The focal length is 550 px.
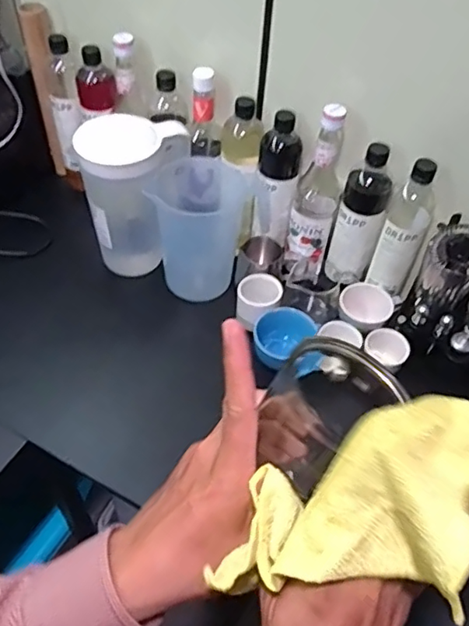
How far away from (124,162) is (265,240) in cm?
26.1

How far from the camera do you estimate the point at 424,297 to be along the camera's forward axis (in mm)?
835

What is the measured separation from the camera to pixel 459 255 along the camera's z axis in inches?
29.86

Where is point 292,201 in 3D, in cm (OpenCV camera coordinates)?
(9.1, -17.2, 86.9)

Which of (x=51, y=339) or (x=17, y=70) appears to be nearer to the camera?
(x=51, y=339)

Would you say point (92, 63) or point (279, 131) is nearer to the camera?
point (279, 131)

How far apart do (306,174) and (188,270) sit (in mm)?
266

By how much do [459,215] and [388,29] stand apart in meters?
0.261

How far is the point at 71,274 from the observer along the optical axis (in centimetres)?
96.7

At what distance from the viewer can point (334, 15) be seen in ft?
2.375

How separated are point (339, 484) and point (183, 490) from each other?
0.343ft

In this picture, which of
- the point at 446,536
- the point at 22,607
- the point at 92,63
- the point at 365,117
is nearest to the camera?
the point at 446,536

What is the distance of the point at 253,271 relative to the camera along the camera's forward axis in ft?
2.929

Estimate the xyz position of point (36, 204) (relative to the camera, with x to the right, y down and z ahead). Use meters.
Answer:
(-0.374, -0.204, 1.058)

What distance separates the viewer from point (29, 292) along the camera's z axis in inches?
36.75

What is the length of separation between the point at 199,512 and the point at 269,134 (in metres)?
0.631

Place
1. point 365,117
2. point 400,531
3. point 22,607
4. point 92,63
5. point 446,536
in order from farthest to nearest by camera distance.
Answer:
1. point 92,63
2. point 365,117
3. point 22,607
4. point 400,531
5. point 446,536

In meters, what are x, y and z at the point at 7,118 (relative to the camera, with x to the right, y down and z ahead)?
(-0.413, -0.353, 1.026)

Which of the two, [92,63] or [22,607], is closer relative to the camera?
[22,607]

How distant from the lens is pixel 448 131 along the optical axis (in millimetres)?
764

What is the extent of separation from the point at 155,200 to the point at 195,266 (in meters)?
0.164

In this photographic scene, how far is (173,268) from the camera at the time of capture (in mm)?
971

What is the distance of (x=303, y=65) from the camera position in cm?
77.1
